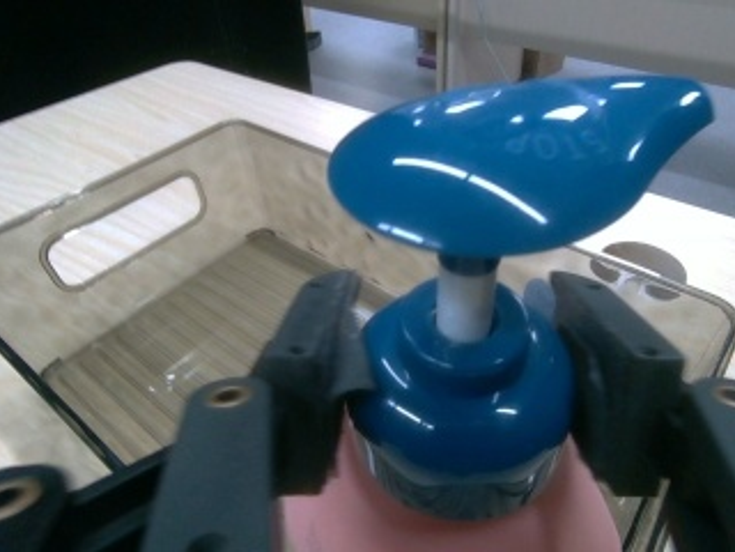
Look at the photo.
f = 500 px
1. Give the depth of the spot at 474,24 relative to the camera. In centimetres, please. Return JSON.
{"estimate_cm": 151.4}
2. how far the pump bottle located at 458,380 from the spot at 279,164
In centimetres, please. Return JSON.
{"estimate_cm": 24.3}
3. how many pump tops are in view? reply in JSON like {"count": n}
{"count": 1}
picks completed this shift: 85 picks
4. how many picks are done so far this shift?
85 picks
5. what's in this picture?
A robot gripper has its jaws around the blue pump top of a pink bottle, with a clear brownish plastic tray on a light wood table behind it.
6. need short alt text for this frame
Gripper jaws on either side of a pink bottle's glossy blue pump top, beside a see-through tray.
